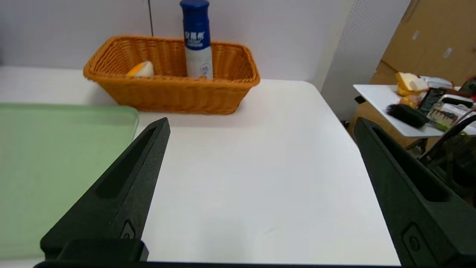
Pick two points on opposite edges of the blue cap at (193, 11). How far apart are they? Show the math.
Physical size ≈ 3.9 cm
Edges: (183, 11), (207, 11)
Apparent size = 207 − 183 = 24 px
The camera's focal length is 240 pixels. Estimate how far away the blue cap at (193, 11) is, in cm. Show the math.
Depth = focal length × physical size ÷ apparent size = 240 × 3.9 ÷ 24 = 39.0 cm
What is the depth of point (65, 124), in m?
0.405
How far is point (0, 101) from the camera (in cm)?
43.9
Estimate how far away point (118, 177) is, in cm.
8.7
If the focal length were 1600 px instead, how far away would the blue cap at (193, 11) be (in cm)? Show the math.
Depth = focal length × physical size ÷ apparent size = 1600 × 3.9 ÷ 24 = 260.0 cm
